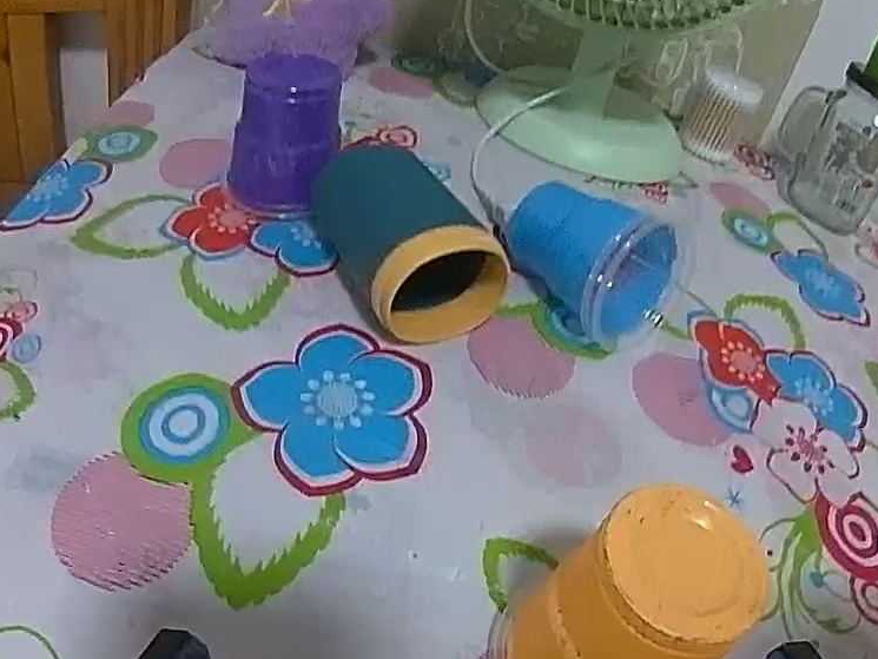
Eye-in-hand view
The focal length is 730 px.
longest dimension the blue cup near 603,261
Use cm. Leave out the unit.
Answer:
9.7
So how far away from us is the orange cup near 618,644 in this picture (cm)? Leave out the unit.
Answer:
19.1
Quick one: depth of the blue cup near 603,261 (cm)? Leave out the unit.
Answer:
33.1
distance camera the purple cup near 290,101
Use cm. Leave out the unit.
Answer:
33.8
